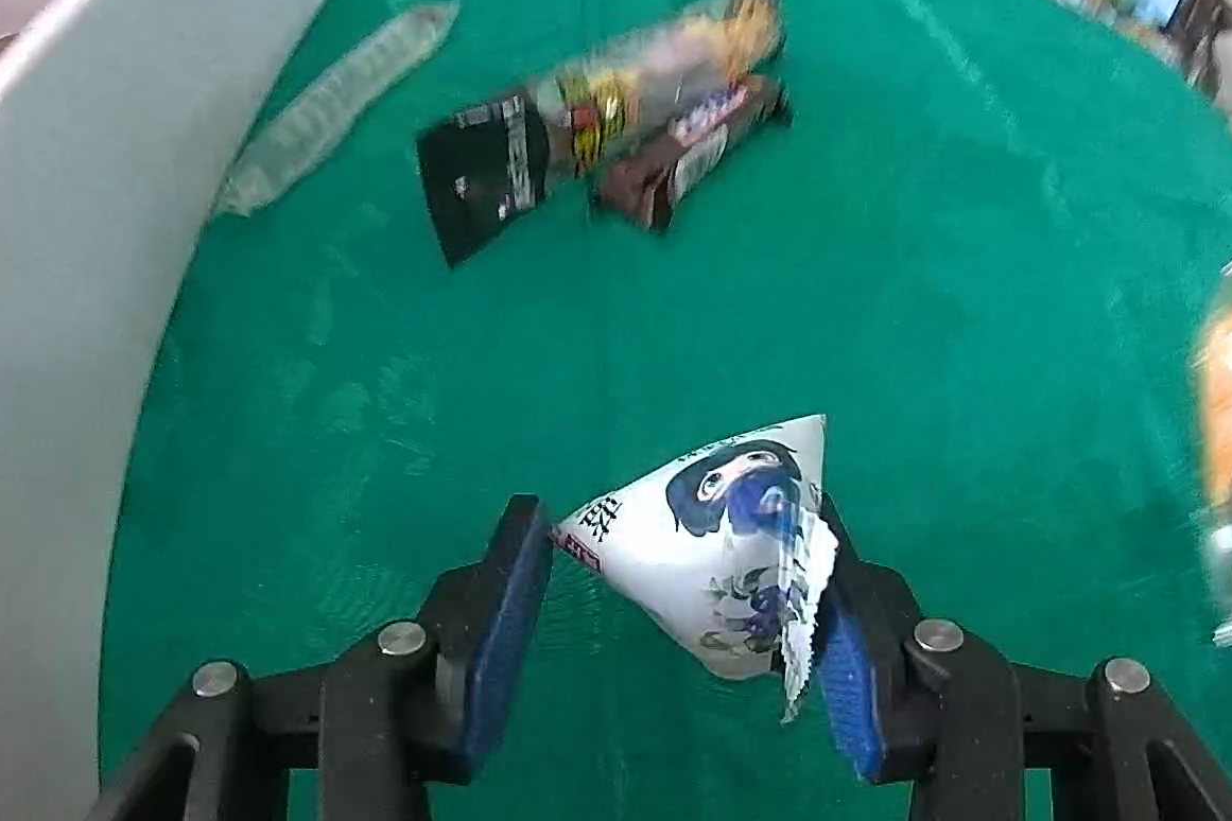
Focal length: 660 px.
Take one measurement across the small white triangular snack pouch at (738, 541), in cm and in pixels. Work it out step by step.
Physical span ≈ 4.2 cm
Edges: (665, 631), (824, 439)
Span in pixels = √((824 − 665)² + (631 − 439)²) = 249 px
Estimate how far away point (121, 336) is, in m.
0.127
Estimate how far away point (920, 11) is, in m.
0.392
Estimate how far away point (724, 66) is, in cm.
24.2
